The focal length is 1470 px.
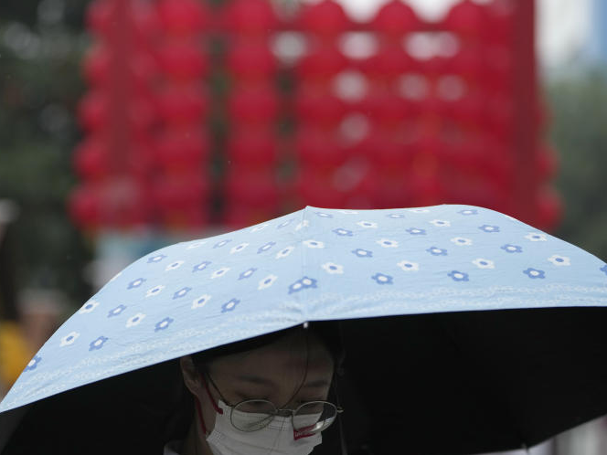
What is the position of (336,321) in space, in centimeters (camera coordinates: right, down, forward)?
(6, 17, 267)

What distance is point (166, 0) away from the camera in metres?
10.9

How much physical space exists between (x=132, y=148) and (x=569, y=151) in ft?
118

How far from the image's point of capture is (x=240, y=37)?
36.4 feet

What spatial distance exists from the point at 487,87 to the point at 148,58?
2559 millimetres

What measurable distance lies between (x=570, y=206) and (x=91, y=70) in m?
35.4

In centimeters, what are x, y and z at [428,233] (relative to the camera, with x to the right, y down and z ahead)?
(23, 1, 271)

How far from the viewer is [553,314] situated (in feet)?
10.4

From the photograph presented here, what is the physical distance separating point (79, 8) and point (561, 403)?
28.5 m

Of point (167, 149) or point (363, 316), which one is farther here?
point (167, 149)

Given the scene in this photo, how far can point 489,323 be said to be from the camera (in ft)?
10.8

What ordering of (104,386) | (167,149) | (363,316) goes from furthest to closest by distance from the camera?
1. (167,149)
2. (104,386)
3. (363,316)

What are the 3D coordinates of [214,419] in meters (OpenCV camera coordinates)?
(-0.16, 0.35, 2.65)

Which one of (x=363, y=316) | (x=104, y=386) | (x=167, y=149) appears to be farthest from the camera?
(x=167, y=149)

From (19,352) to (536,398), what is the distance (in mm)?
12558

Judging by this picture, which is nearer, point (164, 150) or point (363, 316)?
point (363, 316)

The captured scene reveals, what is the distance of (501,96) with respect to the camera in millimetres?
11120

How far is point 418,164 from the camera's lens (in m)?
11.0

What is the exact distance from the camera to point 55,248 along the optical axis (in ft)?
87.0

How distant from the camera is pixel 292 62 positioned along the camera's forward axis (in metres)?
11.4

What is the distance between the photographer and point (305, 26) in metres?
11.1

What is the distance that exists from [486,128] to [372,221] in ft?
27.9

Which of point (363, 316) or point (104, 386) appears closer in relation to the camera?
point (363, 316)
